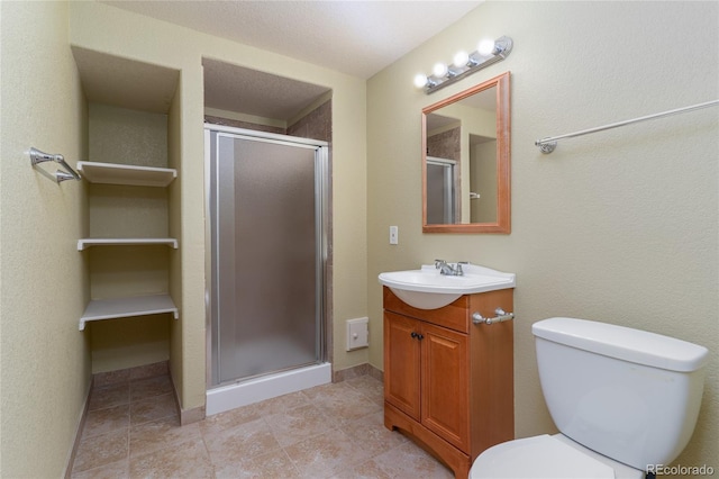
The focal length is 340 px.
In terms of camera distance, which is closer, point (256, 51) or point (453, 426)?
point (453, 426)

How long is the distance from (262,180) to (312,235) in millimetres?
540

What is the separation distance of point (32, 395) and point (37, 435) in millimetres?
157

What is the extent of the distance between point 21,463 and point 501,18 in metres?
2.49

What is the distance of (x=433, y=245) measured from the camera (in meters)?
2.12

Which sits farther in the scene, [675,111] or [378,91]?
[378,91]

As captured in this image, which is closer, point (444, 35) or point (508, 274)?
point (508, 274)

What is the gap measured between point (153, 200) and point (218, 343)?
1373 mm

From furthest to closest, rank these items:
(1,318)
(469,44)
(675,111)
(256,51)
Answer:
(256,51) > (469,44) > (675,111) > (1,318)

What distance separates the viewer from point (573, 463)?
1.03 m

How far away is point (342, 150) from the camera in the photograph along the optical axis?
2574mm

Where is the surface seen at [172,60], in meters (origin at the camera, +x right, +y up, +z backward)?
(-1.08, 1.03, -1.98)

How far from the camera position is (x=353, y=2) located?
1771 mm

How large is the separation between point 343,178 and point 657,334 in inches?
77.7

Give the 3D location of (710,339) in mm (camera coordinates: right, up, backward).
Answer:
(1120, -317, -1096)

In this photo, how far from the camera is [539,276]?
5.12 ft

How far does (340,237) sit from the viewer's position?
258 centimetres

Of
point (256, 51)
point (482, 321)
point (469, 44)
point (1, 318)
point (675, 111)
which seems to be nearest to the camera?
point (1, 318)

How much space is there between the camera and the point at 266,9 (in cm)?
182

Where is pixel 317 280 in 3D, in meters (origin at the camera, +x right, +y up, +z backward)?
(-0.32, -0.31, -2.59)

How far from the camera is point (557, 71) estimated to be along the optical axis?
1.48 meters

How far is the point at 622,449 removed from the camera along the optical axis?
104 cm

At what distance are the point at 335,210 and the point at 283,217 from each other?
1.26 feet
